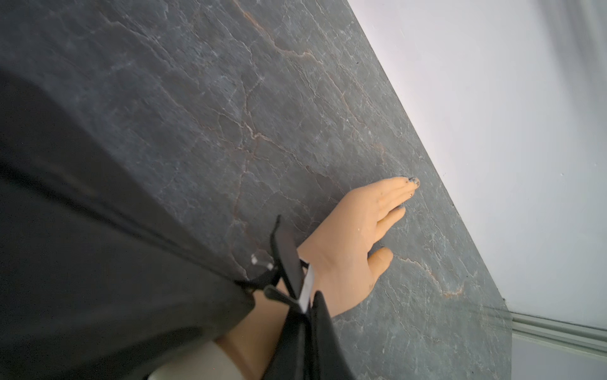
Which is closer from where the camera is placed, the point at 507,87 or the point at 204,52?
the point at 204,52

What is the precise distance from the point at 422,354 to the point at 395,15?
399 mm

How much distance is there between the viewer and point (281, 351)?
0.06 meters

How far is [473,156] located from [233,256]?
0.37m

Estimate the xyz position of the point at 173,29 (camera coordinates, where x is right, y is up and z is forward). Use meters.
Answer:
(-0.096, 0.105, 0.153)

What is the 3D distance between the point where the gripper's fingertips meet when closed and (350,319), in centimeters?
12.8

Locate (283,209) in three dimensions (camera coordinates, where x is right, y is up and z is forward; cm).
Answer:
(-1.8, -1.9, 17.7)

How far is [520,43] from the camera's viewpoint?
24.4cm

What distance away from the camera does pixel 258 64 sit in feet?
0.63

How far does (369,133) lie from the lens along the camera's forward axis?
271 millimetres

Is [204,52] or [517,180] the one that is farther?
[517,180]

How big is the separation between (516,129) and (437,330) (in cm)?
27.3

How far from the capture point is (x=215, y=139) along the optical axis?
0.16m

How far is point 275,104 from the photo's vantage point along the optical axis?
0.633 ft

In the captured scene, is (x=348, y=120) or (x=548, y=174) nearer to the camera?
(x=348, y=120)

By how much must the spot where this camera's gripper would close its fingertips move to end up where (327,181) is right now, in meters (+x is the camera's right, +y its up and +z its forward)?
(0.022, 0.053, 0.117)

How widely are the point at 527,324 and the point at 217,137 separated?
0.67m

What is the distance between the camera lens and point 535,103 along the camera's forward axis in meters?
0.27

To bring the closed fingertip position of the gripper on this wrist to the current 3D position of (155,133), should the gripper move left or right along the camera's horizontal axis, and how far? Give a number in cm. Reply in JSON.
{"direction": "left", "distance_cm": 9.6}

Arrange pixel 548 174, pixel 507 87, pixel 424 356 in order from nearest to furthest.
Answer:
pixel 424 356, pixel 507 87, pixel 548 174

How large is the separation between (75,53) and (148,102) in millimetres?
39

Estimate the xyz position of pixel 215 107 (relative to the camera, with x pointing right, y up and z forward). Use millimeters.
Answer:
(-68, 54, 161)

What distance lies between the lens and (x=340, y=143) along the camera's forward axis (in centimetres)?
23.4

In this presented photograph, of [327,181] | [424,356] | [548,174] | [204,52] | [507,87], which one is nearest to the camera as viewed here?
[204,52]

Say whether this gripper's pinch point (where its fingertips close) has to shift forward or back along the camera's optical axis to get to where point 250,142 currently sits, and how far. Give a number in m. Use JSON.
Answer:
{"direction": "forward", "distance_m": 0.077}

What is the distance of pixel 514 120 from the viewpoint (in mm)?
285

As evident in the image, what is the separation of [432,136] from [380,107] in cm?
11.5
